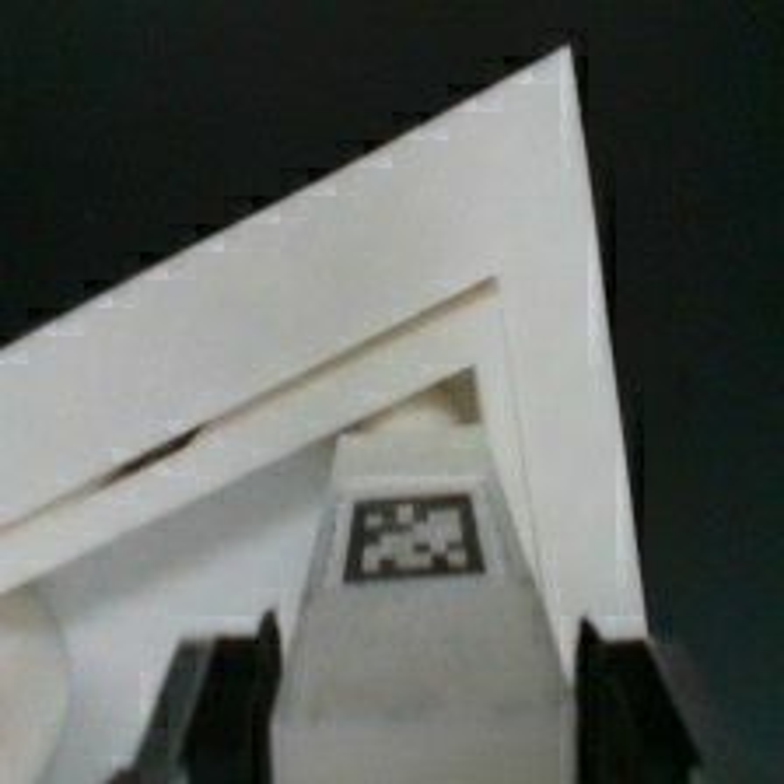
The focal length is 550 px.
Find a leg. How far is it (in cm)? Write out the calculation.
Pixel: (421, 614)
Endpoints: (302, 605), (540, 605)
Apparent size = 540 - 302 = 238 px
True size ~ 2.9 cm
Depth = focal length * true size / apparent size = 550 * 2.9 / 238 = 6.7 cm
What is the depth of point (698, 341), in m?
0.142
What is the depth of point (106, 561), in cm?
15.0
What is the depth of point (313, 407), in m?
0.119
